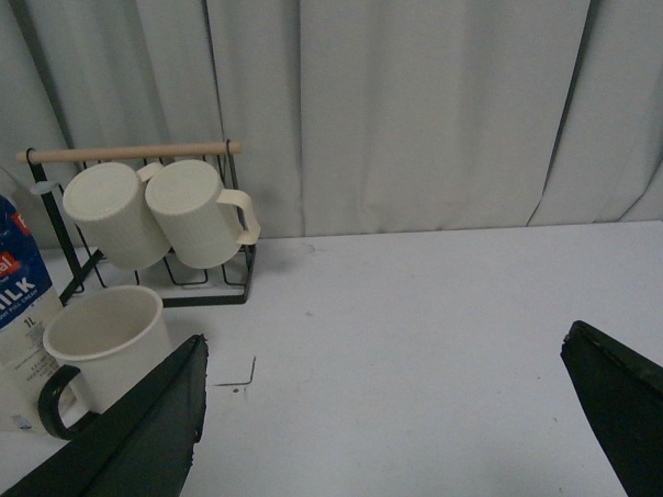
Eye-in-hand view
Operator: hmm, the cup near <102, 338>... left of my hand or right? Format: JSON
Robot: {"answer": "left"}
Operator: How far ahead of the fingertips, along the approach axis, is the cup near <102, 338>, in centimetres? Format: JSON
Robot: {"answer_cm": 23.5}
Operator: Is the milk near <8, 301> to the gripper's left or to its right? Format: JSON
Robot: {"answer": "left"}
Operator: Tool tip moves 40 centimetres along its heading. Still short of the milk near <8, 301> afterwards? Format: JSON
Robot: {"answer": false}
